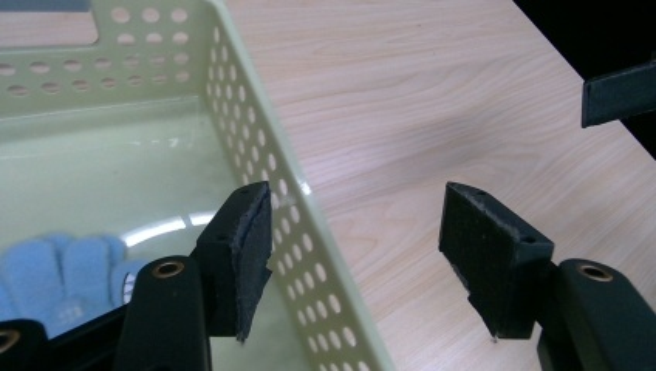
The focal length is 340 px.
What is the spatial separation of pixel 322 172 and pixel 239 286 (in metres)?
0.196

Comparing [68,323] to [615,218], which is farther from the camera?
[615,218]

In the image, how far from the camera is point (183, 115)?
0.242m

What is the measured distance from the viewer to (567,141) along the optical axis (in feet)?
1.302

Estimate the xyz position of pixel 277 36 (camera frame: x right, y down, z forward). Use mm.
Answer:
(-48, -141, 315)

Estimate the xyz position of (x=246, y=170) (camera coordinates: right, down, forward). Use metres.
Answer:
(-0.050, -0.009, 0.208)

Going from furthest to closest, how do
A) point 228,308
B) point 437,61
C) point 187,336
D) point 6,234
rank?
point 437,61, point 6,234, point 228,308, point 187,336

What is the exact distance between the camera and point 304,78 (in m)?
0.302

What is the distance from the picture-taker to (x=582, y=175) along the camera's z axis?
376mm

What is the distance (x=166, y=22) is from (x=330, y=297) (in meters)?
0.181

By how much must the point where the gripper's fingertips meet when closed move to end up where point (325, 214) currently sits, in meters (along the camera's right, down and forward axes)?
(-0.011, 0.013, 0.134)

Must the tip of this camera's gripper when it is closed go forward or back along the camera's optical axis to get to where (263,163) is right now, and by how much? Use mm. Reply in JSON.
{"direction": "forward", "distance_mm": 68}

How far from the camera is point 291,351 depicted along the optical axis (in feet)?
0.649

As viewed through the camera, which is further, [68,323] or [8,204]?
[8,204]

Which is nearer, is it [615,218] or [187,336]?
[187,336]

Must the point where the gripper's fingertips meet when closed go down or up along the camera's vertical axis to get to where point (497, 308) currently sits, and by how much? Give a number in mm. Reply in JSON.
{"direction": "down", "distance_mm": 20}

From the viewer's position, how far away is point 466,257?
0.284 feet

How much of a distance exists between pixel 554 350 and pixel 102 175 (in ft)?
0.773

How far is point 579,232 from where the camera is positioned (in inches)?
13.06

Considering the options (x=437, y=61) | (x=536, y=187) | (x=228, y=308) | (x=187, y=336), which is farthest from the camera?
(x=437, y=61)

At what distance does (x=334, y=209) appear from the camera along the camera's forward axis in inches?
9.93

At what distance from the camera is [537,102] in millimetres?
413

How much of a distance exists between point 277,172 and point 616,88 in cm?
17.5

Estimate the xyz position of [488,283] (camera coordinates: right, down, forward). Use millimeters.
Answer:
(37, 23, 77)

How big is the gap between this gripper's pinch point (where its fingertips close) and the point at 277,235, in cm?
8.7

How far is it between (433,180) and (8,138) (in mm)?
302
